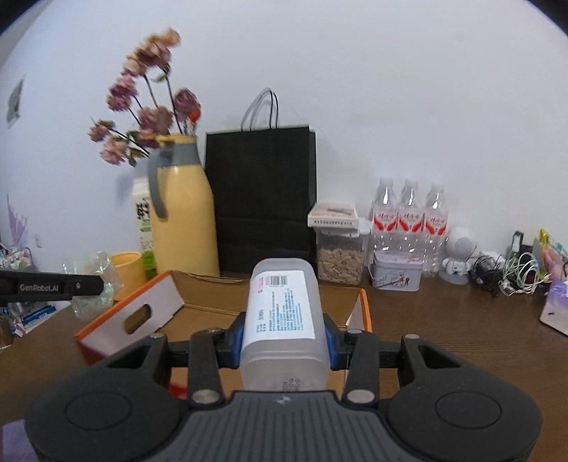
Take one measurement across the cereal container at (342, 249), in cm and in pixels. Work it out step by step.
Actual size ≈ 10.0 cm
Edge pixels: (318, 254), (366, 251)
Size in the image = √((366 − 318)² + (254 − 251)²) = 48 px
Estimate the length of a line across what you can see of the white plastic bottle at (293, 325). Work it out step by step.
Actual size ≈ 3.3 cm
Edge pixels: (245, 325), (324, 325)
Size in the image = 324 − 245 = 79 px
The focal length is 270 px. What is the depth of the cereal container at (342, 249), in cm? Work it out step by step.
Depth = focal length × actual size ÷ size in the image = 270 × 10.0 ÷ 48 = 56.2 cm
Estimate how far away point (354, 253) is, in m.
0.53
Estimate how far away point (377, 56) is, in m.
0.48
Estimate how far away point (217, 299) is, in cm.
43.3
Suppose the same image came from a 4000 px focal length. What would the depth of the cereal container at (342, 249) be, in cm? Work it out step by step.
Depth = focal length × actual size ÷ size in the image = 4000 × 10.0 ÷ 48 = 833.3 cm
